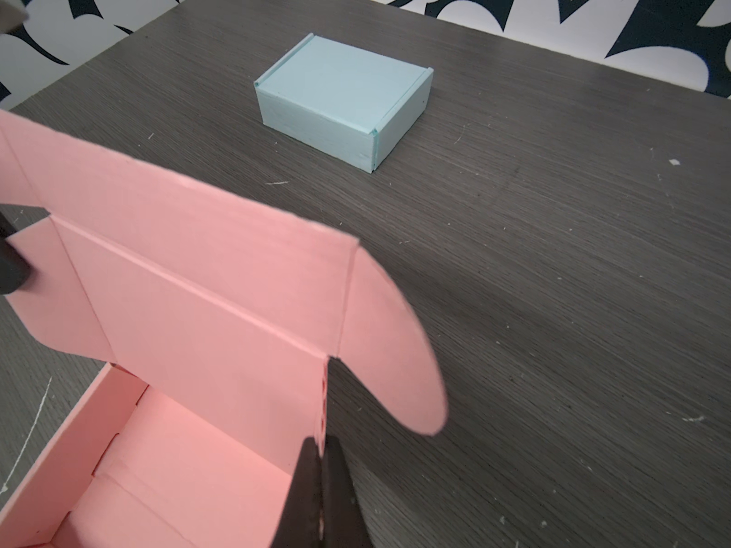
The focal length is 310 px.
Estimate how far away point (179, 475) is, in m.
0.200
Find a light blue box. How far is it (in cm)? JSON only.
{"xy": [339, 96], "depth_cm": 29.7}
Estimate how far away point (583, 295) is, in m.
0.225
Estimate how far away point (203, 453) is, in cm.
20.4
